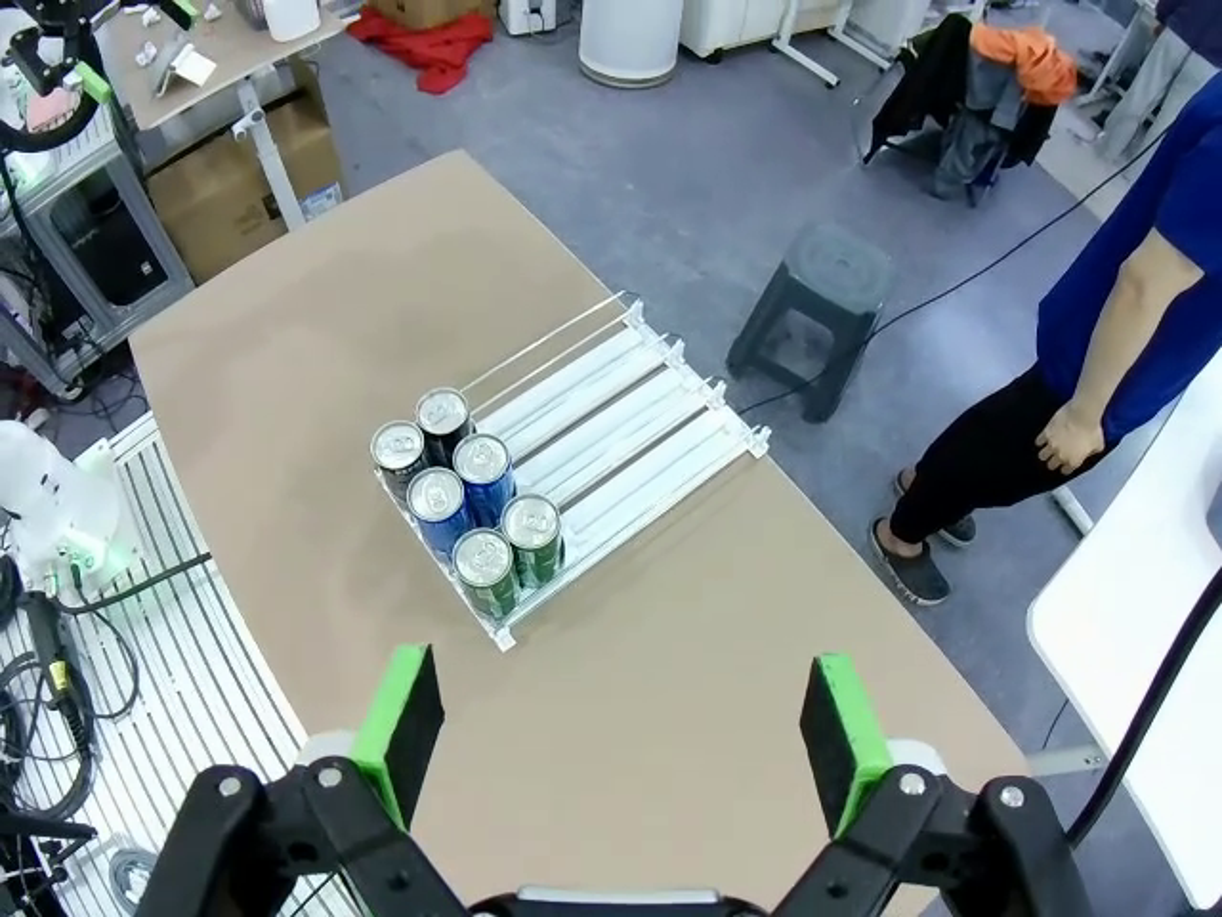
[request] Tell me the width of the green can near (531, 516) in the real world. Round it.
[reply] The span of the green can near (531, 516) from edge to edge is 4 cm.
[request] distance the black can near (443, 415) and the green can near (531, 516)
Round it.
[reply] Between the black can near (443, 415) and the green can near (531, 516), the distance is 14 cm.
